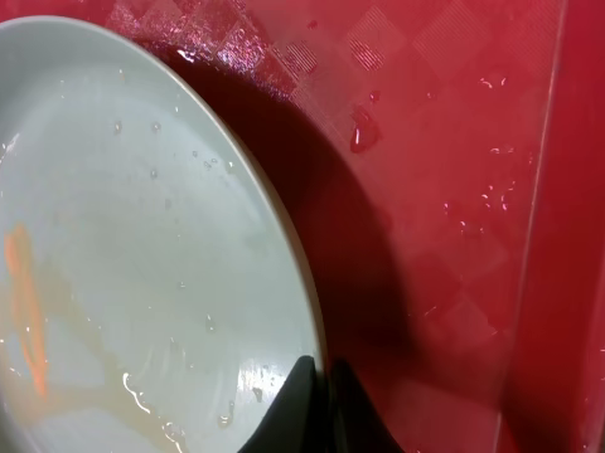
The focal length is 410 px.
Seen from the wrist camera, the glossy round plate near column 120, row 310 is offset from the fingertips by 6.5 cm to the left.
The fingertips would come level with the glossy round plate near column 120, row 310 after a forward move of 3.5 cm.
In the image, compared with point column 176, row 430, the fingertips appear higher.
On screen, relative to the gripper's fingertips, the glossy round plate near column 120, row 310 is higher.
